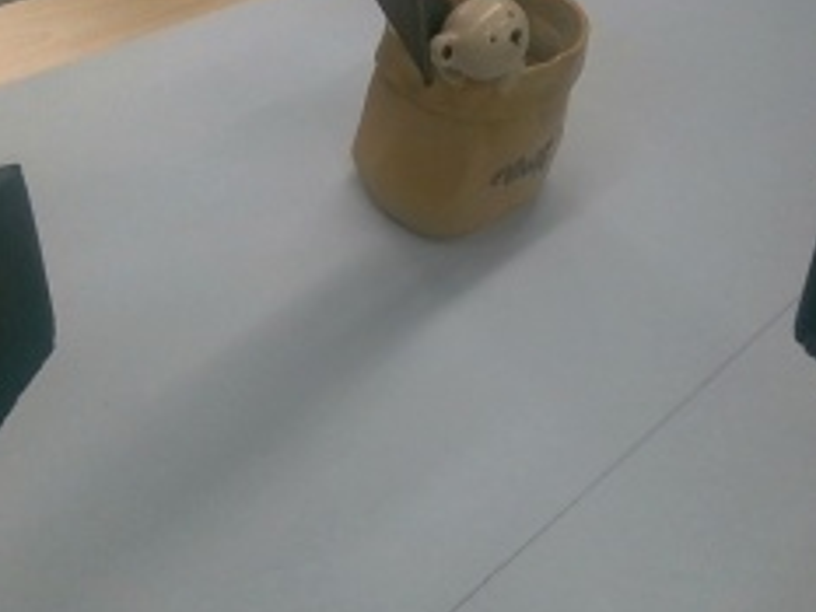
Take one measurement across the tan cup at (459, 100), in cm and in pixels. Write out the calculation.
True size ≈ 7.4 cm
Endpoints: (373, 74), (561, 131)
Apparent size = sqrt((561 - 373)^2 + (131 - 74)^2) = 196 px
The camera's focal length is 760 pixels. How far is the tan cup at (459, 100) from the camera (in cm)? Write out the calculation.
Depth = focal length * true size / apparent size = 760 * 7.4 / 196 = 28.7 cm
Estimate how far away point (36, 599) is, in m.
0.207
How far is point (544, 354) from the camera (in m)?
0.275
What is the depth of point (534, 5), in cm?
29.8
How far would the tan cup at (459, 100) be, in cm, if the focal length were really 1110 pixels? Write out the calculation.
Depth = focal length * true size / apparent size = 1110 * 7.4 / 196 = 41.9 cm
